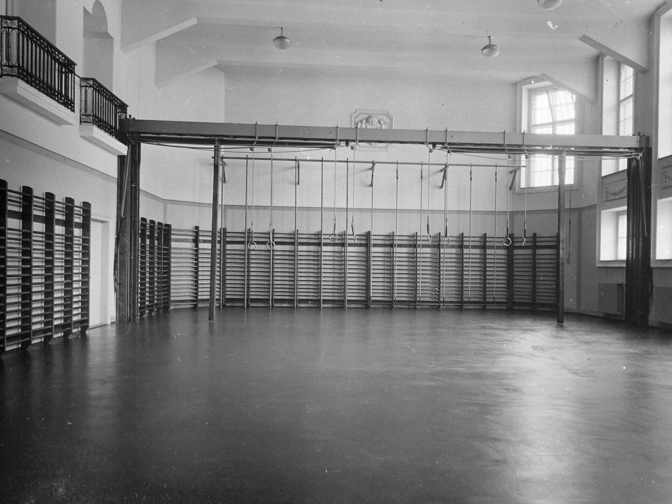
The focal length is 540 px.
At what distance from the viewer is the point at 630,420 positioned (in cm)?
349

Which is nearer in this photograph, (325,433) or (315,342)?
(325,433)

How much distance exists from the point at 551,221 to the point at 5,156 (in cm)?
1098

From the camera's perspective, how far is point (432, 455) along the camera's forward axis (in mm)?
2804

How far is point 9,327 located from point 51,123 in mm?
2578

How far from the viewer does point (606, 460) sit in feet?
9.01

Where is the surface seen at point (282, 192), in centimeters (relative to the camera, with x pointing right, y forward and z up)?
(-129, 1289, 141)

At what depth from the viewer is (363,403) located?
12.5ft

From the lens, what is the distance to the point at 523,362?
5.64 metres

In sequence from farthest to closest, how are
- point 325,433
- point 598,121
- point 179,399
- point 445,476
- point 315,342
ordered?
point 598,121 → point 315,342 → point 179,399 → point 325,433 → point 445,476

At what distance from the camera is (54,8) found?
6.81 metres

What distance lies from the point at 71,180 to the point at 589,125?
1025cm

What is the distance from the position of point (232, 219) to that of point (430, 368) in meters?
8.64

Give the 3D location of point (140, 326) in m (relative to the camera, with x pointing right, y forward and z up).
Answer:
(-3.06, 8.45, -1.17)

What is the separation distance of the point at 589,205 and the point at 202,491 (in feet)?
36.3

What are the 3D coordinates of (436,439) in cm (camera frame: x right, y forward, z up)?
(57, 306, -107)

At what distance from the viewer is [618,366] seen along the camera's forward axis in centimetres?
543

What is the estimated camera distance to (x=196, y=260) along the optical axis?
40.1 ft

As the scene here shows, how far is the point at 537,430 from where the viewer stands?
3279 mm

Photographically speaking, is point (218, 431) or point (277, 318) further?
point (277, 318)

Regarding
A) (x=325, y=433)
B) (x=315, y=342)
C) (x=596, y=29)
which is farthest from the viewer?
(x=596, y=29)

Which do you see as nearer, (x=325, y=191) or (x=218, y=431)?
(x=218, y=431)

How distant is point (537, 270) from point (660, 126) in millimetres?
4537
